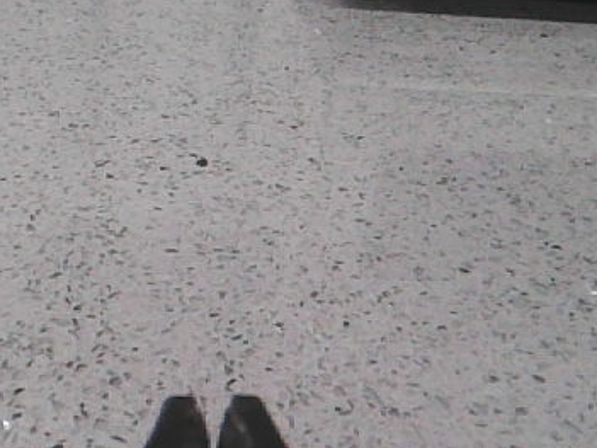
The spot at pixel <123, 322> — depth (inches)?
7.6 inches.
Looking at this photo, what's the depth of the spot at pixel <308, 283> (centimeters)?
21.6 centimeters.
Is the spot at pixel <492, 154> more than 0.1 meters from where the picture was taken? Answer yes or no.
Yes.
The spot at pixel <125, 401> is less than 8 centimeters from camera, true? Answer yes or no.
No.
